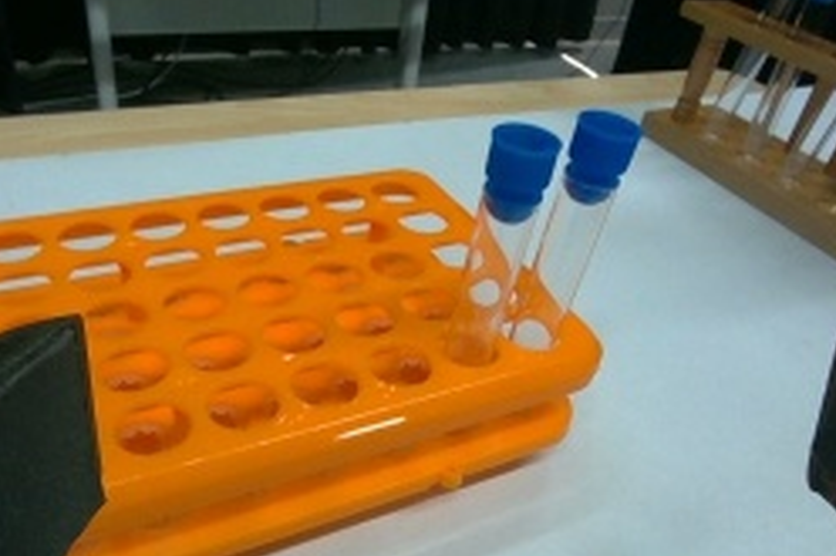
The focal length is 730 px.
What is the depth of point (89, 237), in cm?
24.9
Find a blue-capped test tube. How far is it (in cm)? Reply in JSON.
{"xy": [524, 146], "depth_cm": 16.5}
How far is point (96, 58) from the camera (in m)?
1.559
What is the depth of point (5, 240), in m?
0.231
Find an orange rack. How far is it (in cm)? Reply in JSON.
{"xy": [291, 412], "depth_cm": 18.3}
